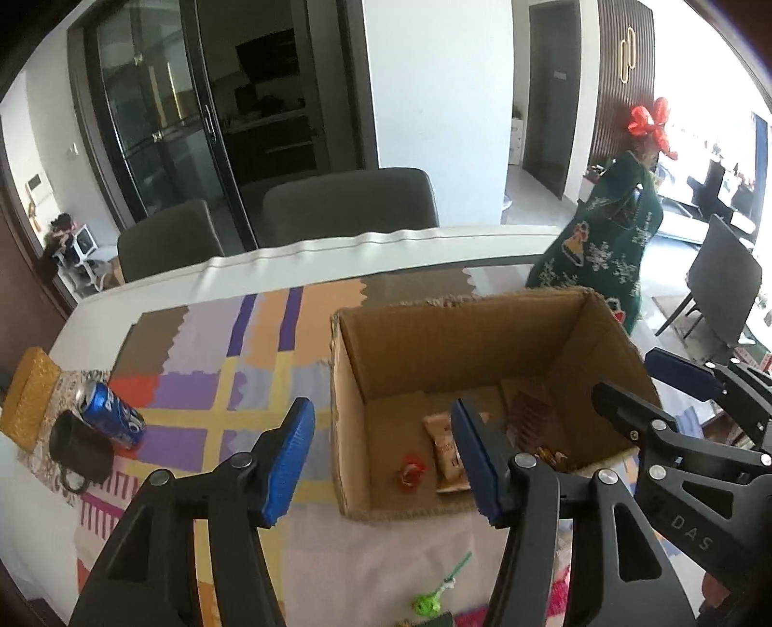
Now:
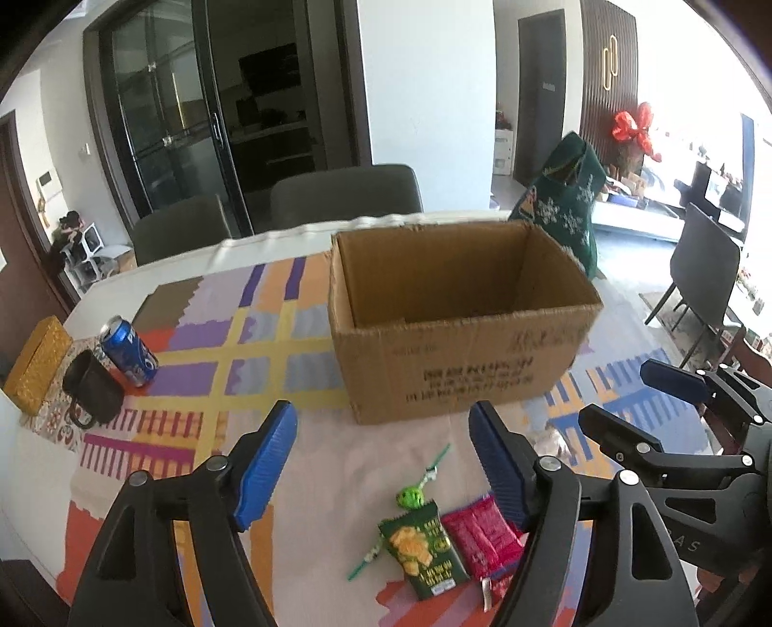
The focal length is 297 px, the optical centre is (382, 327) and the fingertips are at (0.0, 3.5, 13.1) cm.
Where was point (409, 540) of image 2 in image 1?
out of view
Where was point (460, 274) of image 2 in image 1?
[496, 350]
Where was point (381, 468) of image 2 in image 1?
[395, 571]
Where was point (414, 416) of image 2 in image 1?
[430, 516]
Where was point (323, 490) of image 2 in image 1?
[332, 589]
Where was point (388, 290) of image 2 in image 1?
[405, 370]
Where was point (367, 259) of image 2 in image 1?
[380, 341]
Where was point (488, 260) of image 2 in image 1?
[532, 333]
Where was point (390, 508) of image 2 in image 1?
[405, 610]
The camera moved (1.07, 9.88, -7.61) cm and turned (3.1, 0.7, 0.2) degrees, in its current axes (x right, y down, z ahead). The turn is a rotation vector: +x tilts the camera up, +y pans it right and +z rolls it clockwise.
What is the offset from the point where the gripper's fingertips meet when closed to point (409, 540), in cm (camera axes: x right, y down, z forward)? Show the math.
Match in image 1: out of view, so can't triangulate
Depth: about 19.8 cm
Right of the camera: about 2.2 cm
Down from the camera: about 17.5 cm
From the fingertips = (right, down, depth) - fingertips = (2.2, 17.5, 19.8) - (0.0, 3.5, 13.1) = (2.2, 14.0, 6.7) cm
Between the fingers? no
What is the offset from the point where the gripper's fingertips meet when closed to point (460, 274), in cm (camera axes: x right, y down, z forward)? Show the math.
Match in image 1: (496, 350)
Lens distortion: small
Corrected for the turn = (496, 350) rotated by (-3.1, -0.7, -0.2) degrees = (493, 366)
Disparity in y = 366 - 274 = 92 px
Pixels from centre = 366 - 327 = 39 px
Depth = (focal length * move down - pixels from centre * move ahead) / disparity = (297 * 9.88 - 39 * (-7.61)) / 92 = (2934.36 - (-296.79)) / 92 = 3231.15 / 92 = 35.1 cm
Right of the camera: about 9.5 cm
Down from the camera: about -6.5 cm
From the fingertips = (right, down, depth) - fingertips = (9.5, -6.5, 35.1) - (0.0, 3.5, 13.1) = (9.5, -10.0, 22.0) cm
Between the fingers? no
